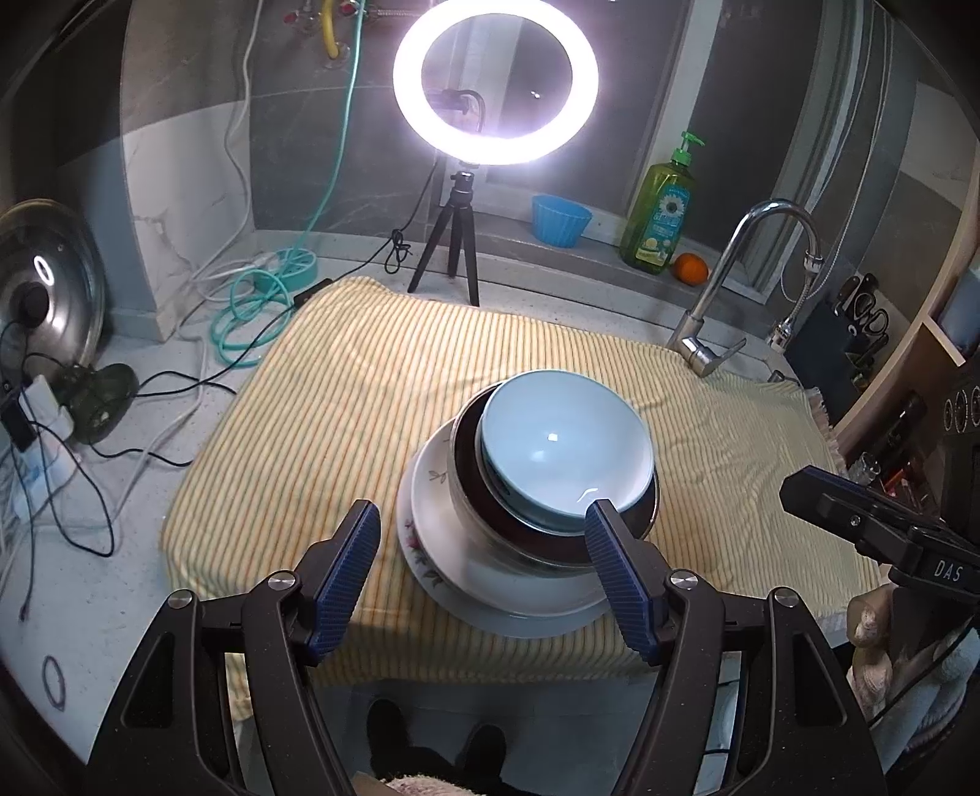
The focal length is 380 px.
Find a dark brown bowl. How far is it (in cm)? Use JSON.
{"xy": [549, 548], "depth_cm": 18.6}
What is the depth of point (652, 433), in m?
0.407
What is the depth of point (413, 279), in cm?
55.7
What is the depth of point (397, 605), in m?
0.243
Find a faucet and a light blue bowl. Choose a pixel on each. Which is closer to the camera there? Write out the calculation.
Faucet: pixel (702, 360), depth ≈ 48.7 cm
Light blue bowl: pixel (563, 440), depth ≈ 22.1 cm
Compare the depths: 22.1 < 48.7
Closer: light blue bowl
